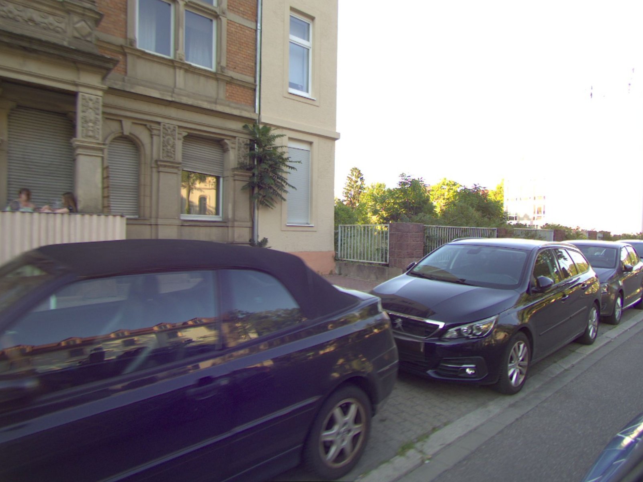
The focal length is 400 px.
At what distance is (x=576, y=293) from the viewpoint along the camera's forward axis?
5.15 meters

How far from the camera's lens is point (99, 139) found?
8488mm

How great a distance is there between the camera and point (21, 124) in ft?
25.6

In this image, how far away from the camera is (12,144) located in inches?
304

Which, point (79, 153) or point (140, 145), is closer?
point (79, 153)

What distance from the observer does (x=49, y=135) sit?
811cm

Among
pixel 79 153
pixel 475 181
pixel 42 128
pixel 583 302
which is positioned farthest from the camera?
pixel 475 181

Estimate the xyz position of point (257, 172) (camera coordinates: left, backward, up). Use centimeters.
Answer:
(171, -1066, 178)

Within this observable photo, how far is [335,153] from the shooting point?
41.6 ft

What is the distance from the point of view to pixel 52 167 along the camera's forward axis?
322 inches

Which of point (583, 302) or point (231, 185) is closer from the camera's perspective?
point (583, 302)

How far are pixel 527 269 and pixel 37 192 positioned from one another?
897 centimetres

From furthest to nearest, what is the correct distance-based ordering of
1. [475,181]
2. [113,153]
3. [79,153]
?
[475,181] > [113,153] > [79,153]

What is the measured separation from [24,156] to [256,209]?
5229mm

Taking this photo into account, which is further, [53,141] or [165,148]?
[165,148]

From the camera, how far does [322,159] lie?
12322 mm

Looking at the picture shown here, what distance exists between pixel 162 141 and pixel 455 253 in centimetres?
702

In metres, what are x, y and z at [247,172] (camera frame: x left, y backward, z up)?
(1.98, -10.63, 1.76)

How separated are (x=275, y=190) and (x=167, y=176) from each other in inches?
118

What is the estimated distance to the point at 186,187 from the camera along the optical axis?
34.4ft

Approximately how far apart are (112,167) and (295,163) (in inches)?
195

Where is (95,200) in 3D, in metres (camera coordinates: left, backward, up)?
(4.88, -8.47, 0.85)

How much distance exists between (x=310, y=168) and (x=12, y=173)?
7372 mm
